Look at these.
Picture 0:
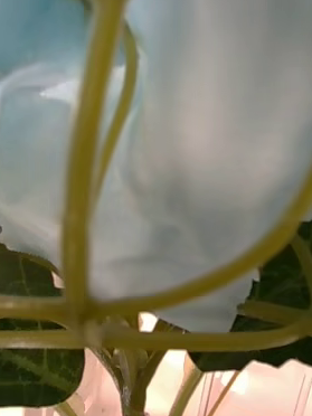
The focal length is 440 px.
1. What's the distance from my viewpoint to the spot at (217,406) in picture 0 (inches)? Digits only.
11.5
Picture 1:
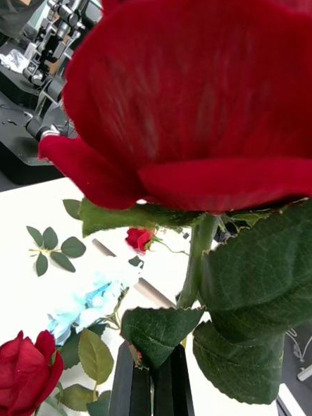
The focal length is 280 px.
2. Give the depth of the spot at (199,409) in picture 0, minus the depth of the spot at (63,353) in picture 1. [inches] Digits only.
-1.8
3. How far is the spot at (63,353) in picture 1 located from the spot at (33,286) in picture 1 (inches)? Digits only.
5.0
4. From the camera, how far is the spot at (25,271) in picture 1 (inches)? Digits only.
17.1
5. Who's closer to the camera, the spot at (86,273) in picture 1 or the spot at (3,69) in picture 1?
spot at (86,273) in picture 1
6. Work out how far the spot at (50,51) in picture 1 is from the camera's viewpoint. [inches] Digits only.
79.3
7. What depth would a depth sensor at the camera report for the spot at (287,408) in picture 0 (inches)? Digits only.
11.2
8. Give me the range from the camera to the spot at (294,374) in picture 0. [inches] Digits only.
10.9
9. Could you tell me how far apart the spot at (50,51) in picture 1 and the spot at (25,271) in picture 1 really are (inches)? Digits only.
82.5
